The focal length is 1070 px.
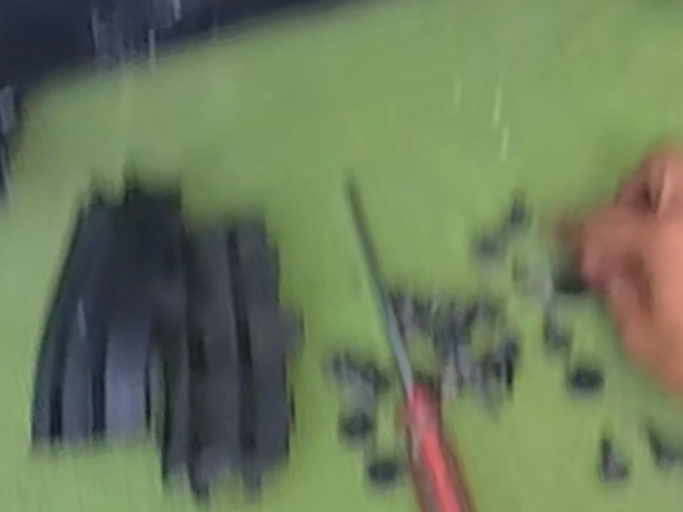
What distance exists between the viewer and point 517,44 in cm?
62.1

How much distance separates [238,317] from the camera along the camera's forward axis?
0.526 m

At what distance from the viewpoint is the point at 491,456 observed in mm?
503

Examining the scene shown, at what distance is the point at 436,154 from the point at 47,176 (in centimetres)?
20.5

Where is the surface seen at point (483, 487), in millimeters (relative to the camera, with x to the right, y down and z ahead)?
(67, 110, 497)

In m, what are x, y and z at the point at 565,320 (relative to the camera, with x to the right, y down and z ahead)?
(0.113, 0.032, 0.529)

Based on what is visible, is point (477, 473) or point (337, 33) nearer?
point (477, 473)

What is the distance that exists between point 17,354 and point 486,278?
232 millimetres

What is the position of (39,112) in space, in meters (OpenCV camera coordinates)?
(-0.163, -0.078, 0.601)

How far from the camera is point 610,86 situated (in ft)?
1.954

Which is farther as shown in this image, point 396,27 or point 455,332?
point 396,27

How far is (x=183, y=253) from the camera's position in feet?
1.773

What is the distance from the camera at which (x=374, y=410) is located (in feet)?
1.692

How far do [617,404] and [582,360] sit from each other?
0.089 ft

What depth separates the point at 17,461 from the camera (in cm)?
50.5

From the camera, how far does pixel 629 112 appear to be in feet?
1.920

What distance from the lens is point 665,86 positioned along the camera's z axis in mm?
587

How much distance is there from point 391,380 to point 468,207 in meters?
0.108

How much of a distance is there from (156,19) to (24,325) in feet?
0.667

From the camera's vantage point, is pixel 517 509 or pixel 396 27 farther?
pixel 396 27

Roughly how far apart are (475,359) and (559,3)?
9.38 inches
